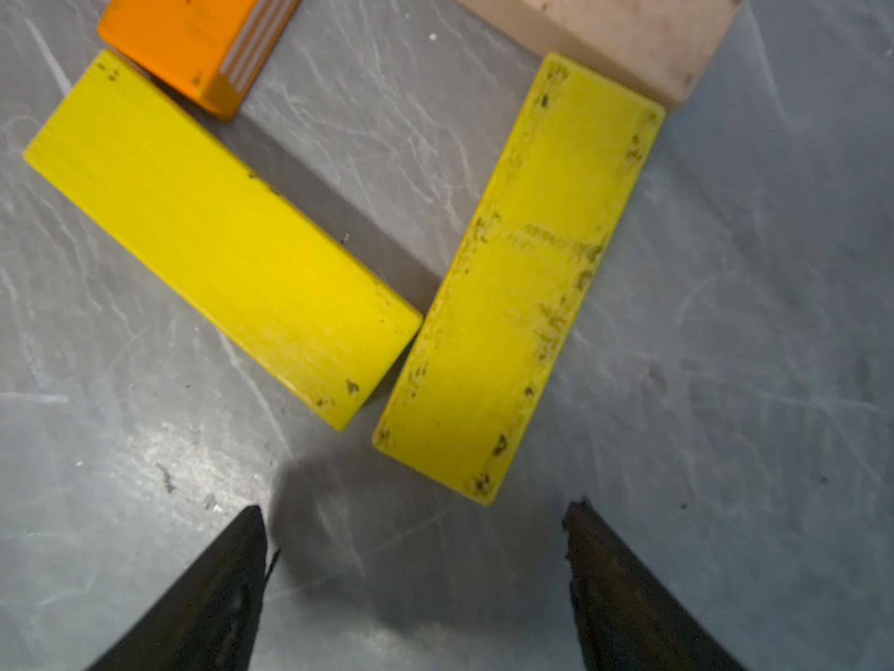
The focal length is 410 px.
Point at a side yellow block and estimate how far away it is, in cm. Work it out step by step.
Position in the image: (520, 277)
Opposite edges: (429, 477), (609, 81)
Span in the image = √((609 - 429)² + (477 - 81)²) = 435 px
Physical span ≈ 8.8 cm
Depth = focal length × physical span / span in the image = 410 × 8.8 / 435 = 8.3 cm
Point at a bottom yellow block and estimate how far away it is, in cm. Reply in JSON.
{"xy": [217, 239], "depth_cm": 8.9}
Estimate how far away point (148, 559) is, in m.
0.10
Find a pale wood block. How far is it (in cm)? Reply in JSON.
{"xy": [575, 2], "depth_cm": 9.0}
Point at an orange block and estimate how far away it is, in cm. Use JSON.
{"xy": [197, 13], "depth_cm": 9.1}
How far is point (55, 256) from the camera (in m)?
0.10
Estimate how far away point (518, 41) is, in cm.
10.3
